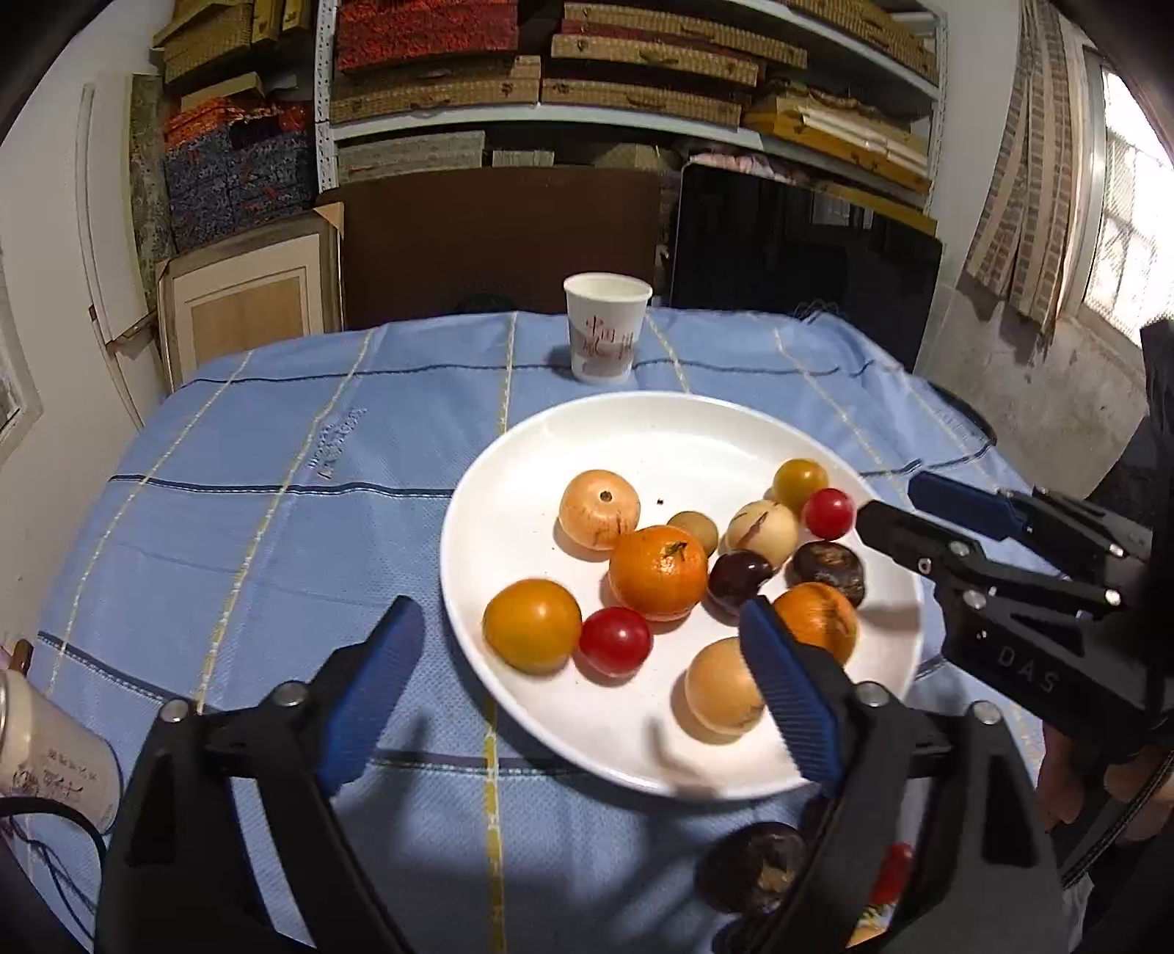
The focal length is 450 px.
<question>In top-left-origin pixel coordinates, is the y of the orange fruit at <658, 568> minus the y of the paper cup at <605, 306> positive or negative?</question>
<answer>positive</answer>
<question>A time-of-flight sensor at the camera times light round trips. Which gives the shorter round trip: the paper cup or the orange fruit at <658, 568>?</question>
<answer>the orange fruit</answer>
